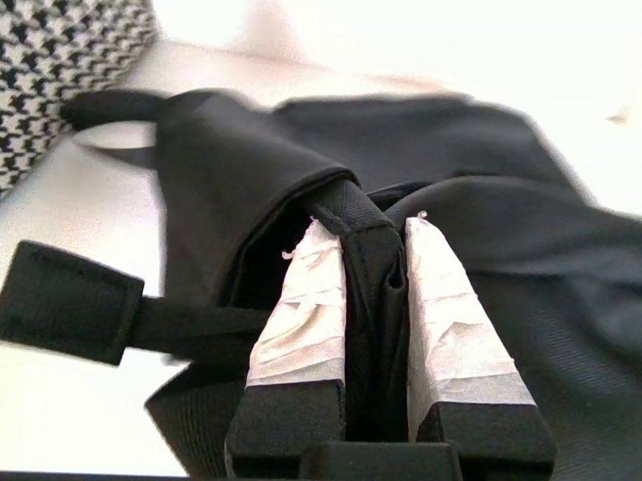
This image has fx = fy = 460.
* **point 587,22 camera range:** 47.3 cm.
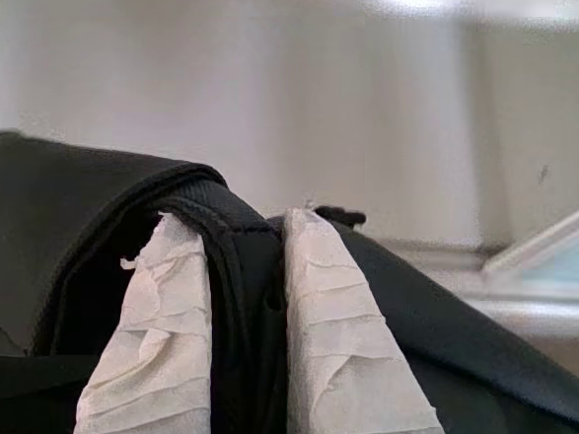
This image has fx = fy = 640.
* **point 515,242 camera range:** 88.0 cm.
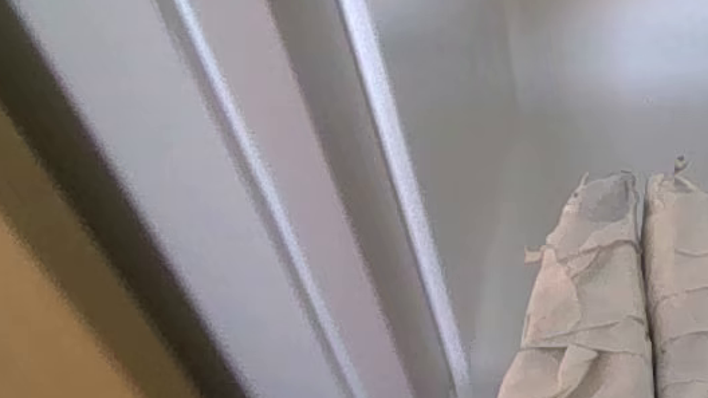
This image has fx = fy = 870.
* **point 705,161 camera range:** 100.5 cm.
